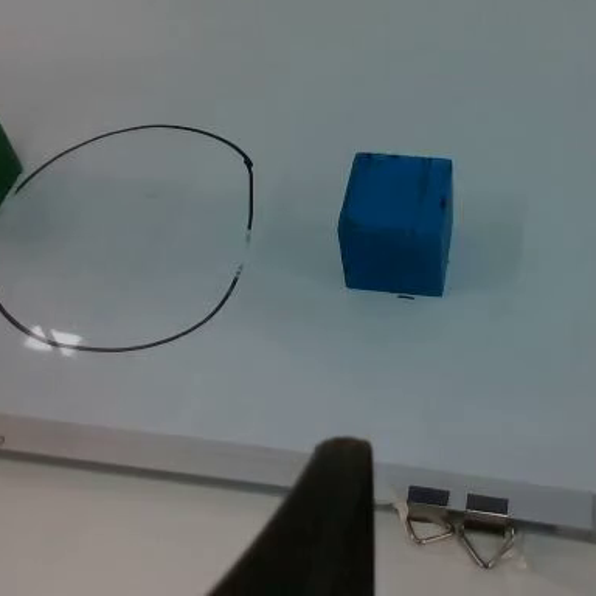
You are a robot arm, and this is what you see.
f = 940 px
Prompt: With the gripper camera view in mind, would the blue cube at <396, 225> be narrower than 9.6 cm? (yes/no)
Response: yes

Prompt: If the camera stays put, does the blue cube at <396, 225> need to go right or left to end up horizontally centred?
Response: left

